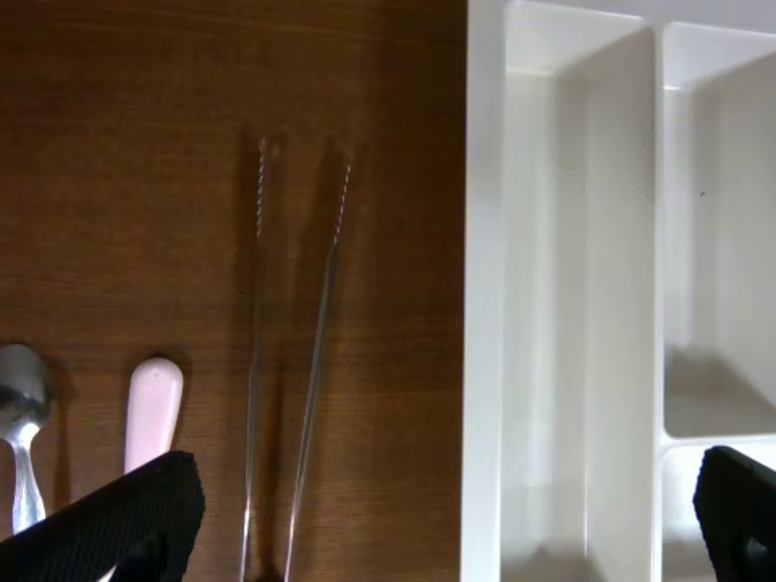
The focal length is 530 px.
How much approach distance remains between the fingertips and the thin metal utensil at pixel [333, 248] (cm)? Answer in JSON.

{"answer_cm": 17.3}

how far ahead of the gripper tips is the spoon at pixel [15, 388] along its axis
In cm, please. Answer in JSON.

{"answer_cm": 11.6}

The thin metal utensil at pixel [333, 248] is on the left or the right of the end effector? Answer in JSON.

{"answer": "left"}

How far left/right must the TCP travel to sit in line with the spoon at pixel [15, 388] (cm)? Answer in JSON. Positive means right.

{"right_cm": -19.2}

